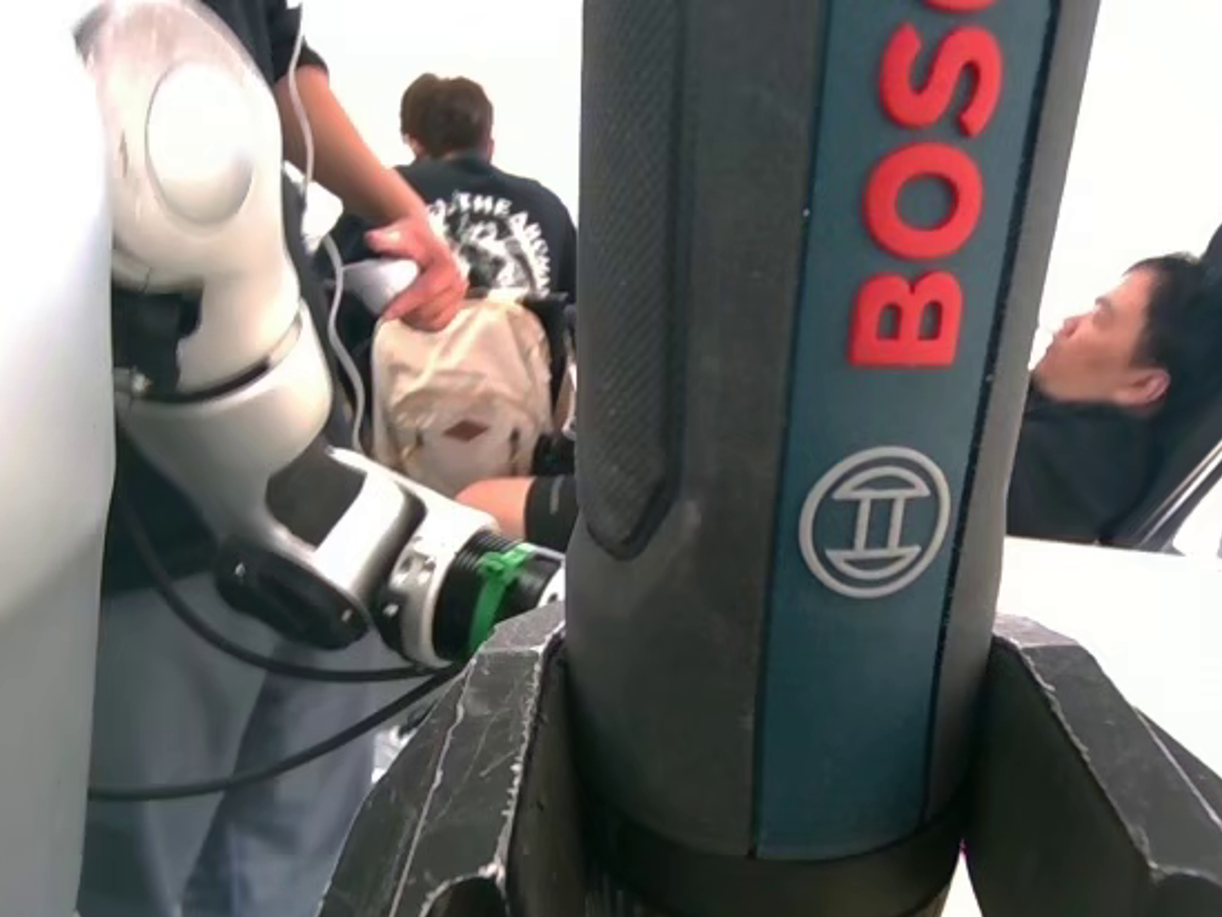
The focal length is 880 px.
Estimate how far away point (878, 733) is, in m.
0.07
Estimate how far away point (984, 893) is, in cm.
8.1
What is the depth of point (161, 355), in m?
0.27
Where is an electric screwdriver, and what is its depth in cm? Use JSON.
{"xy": [822, 183], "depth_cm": 5.5}
